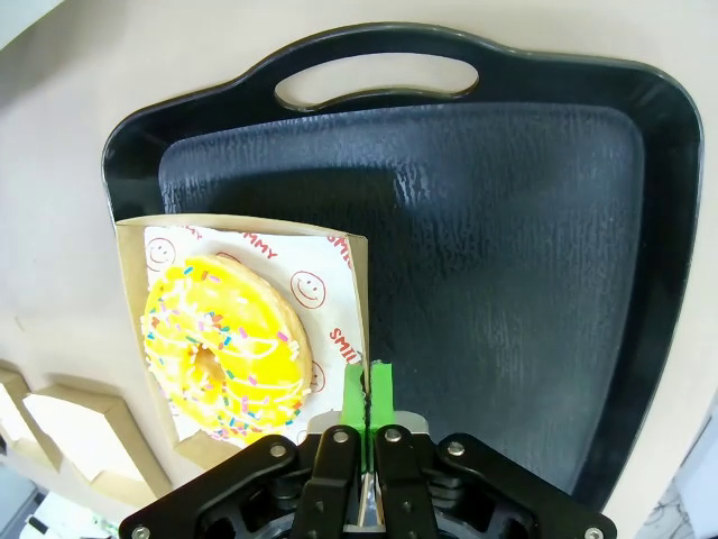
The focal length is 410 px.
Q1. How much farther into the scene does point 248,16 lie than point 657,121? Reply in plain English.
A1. Looks like 24 mm.

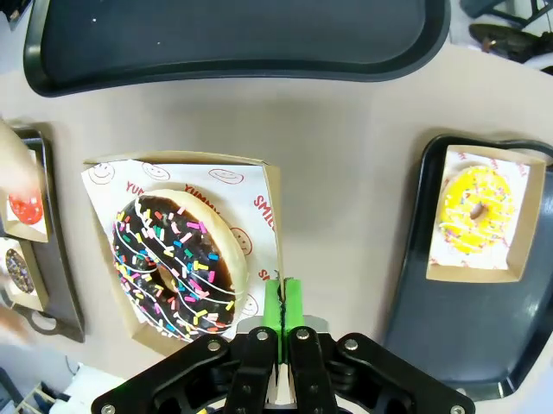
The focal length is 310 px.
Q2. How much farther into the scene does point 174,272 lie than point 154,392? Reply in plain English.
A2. Looks like 68 mm.

